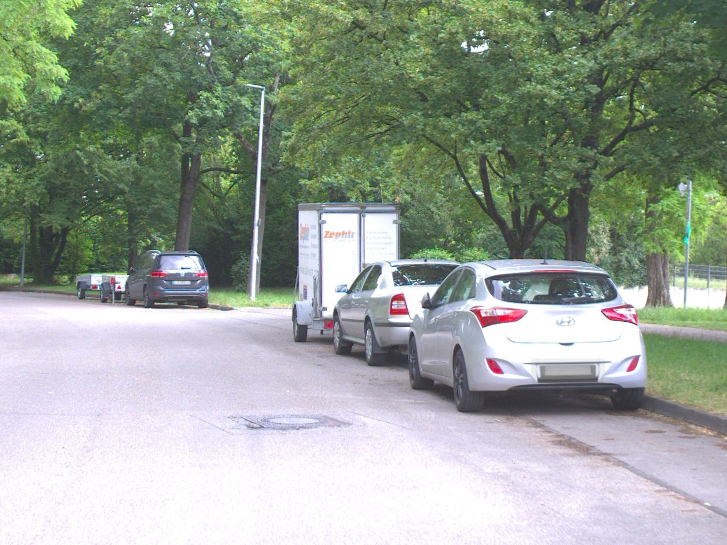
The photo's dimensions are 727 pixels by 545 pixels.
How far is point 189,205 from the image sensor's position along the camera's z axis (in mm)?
72021

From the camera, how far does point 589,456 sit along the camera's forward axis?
12.4 meters

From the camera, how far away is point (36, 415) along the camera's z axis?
14921 mm

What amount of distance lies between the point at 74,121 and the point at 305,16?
38.2m

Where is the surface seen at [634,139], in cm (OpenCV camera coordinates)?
(477, -232, 2818)

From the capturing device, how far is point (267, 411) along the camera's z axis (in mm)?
15629

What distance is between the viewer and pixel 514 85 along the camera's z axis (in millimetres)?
24737

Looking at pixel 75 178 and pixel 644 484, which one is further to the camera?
pixel 75 178

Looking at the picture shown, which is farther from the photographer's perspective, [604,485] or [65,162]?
[65,162]

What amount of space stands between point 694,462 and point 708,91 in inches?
757

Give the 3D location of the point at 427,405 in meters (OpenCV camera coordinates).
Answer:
(0.65, 1.35, 16.38)

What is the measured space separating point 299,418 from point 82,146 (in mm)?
49726

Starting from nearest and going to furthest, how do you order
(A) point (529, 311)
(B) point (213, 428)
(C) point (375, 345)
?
(B) point (213, 428) → (A) point (529, 311) → (C) point (375, 345)

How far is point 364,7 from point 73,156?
3744 centimetres

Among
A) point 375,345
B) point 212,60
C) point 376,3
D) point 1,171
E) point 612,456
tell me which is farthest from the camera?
point 1,171

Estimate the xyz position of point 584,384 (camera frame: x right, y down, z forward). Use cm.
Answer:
(205, 103, 1488)

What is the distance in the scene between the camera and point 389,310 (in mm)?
21701

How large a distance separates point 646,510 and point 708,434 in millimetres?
4085

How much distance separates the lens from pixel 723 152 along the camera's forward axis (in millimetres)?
24927

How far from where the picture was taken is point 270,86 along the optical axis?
44.6 meters

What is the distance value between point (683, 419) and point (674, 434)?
102 cm

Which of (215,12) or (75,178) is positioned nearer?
(215,12)

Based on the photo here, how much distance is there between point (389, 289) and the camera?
2175 centimetres
